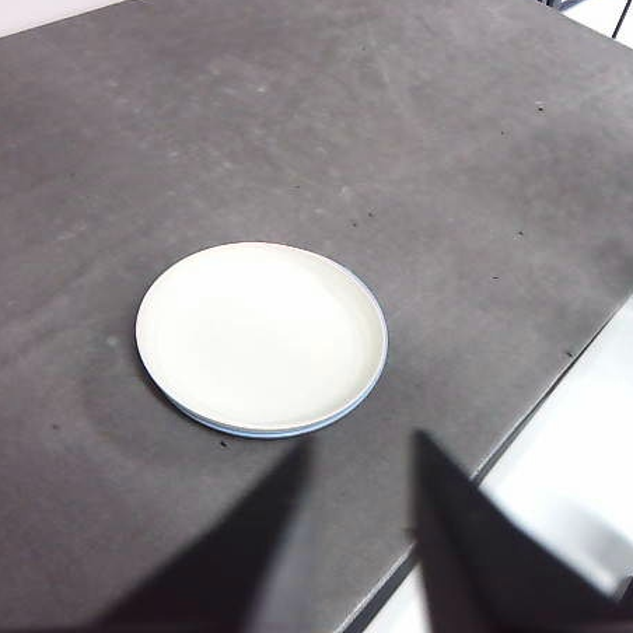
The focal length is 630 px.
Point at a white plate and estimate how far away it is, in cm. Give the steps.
Location: (259, 336)
Endpoints: (136, 341), (387, 341)
Size in pixels = 387 - 136 = 251 px
True size ≈ 20.7 cm
Distance = focal length × true size / size in pixels = 630 × 20.7 / 251 = 52.0 cm
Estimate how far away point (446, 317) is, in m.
0.60
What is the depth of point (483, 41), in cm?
96.5
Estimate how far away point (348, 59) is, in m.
0.88
